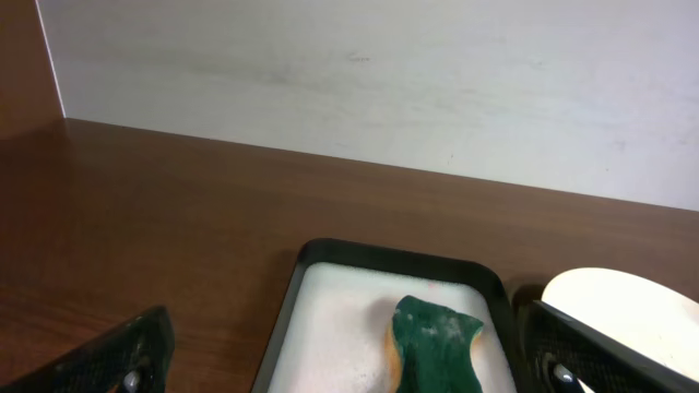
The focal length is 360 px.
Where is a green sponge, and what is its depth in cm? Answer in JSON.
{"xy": [430, 333], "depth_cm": 26.4}
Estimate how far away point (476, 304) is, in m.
0.325
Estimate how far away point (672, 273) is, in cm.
41.3
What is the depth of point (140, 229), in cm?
37.8
